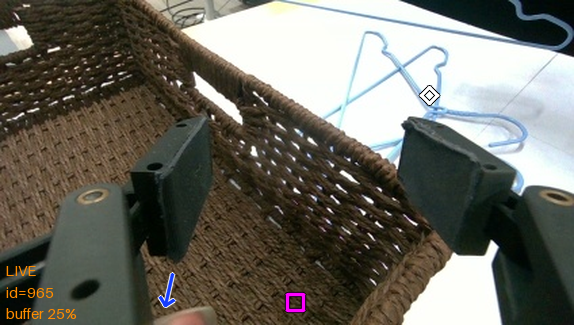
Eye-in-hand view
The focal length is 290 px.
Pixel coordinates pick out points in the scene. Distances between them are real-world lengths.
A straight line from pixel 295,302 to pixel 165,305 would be 8.8 centimetres long.
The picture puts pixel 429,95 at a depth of 38.3 centimetres.
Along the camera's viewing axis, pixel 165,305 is 19.8 centimetres out.
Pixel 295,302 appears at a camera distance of 20.1 centimetres.
